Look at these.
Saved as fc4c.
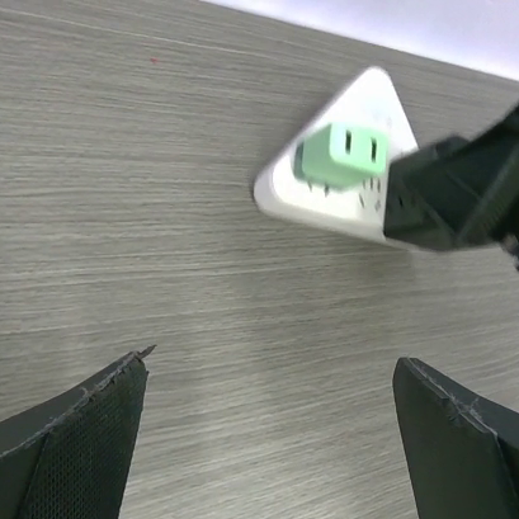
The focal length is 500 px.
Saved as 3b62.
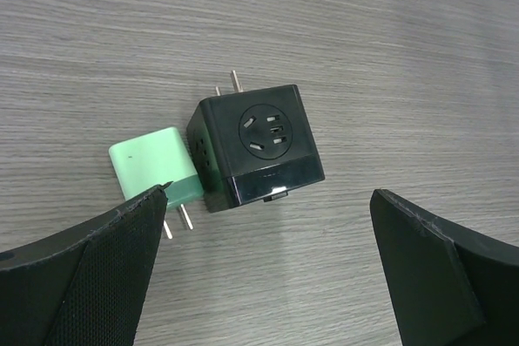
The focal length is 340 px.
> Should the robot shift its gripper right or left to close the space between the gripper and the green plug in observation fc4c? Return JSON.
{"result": "right"}
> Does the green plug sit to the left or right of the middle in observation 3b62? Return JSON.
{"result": "left"}
